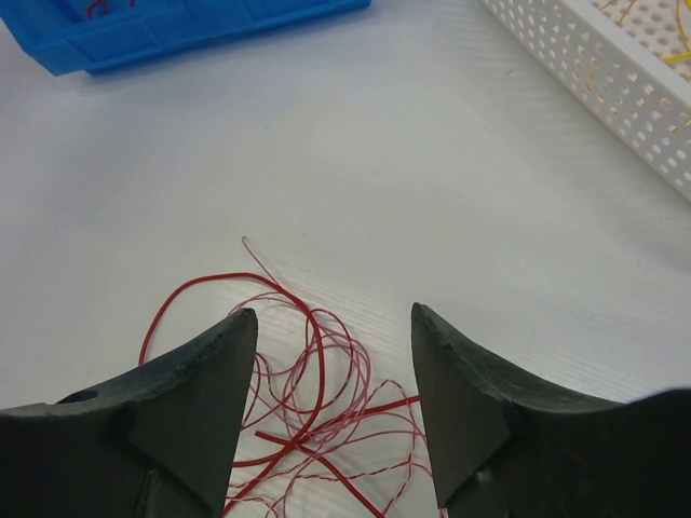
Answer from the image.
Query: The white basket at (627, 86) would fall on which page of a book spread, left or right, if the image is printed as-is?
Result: right
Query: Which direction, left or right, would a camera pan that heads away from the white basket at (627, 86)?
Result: left
